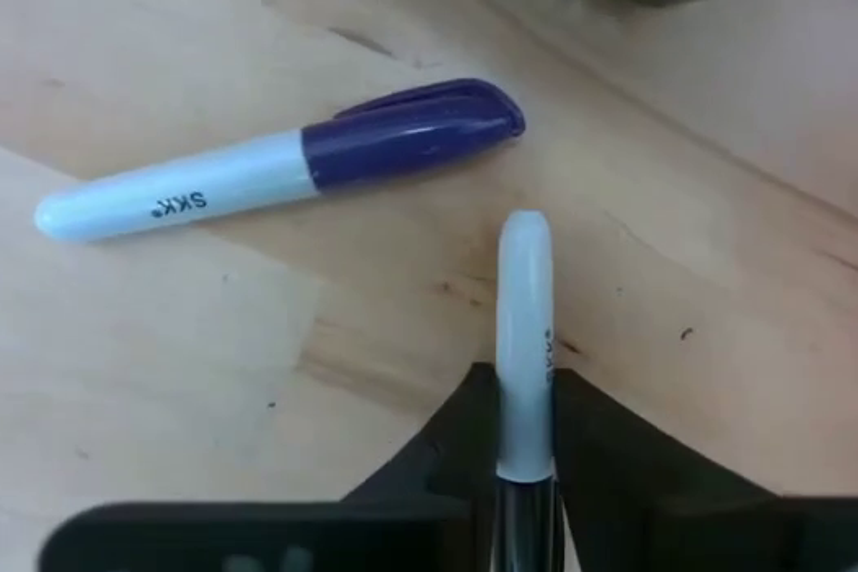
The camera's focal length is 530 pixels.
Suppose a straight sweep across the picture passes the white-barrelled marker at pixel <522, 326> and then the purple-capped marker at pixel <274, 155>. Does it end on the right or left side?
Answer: Left.
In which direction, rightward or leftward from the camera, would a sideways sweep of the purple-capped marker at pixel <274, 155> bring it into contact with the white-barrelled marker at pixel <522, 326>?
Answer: Rightward.
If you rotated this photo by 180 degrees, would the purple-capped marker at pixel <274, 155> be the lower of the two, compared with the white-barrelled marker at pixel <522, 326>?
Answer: Yes.
